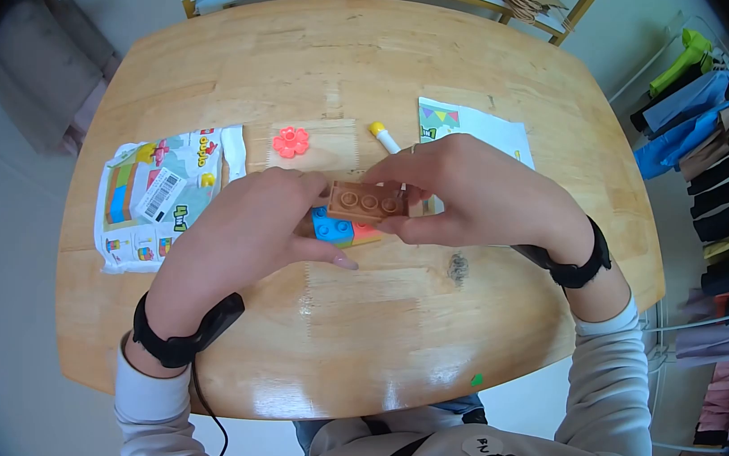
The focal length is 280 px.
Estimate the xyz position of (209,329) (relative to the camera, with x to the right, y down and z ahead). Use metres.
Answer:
(-0.126, 0.081, 0.187)

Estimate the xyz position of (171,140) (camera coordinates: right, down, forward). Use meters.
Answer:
(-0.228, -0.108, 0.257)

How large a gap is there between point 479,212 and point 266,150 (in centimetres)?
24.7

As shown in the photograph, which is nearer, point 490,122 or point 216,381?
point 216,381

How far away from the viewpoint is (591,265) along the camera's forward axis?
0.152m

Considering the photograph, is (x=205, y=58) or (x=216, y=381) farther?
(x=205, y=58)

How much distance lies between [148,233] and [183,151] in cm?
10.2

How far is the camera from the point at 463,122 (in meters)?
0.346

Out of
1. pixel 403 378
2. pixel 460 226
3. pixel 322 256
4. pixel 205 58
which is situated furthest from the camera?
pixel 205 58

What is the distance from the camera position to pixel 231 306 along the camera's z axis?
0.654ft

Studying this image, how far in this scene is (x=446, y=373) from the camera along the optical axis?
9.87 inches

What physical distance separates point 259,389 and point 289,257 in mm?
153

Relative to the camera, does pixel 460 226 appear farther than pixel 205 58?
No

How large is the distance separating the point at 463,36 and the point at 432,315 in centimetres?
50.8

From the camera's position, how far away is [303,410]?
22.2 centimetres

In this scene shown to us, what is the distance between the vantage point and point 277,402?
0.220 m

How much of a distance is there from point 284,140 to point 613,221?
549 mm

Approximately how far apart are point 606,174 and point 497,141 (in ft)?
0.948

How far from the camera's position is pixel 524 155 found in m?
0.346

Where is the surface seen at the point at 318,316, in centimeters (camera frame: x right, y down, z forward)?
(-4.5, 8.5, 25.5)

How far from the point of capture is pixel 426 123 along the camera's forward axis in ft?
1.104

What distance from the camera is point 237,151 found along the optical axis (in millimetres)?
281

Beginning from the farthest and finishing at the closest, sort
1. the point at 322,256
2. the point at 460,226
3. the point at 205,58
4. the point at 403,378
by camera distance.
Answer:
the point at 205,58 > the point at 403,378 > the point at 322,256 > the point at 460,226
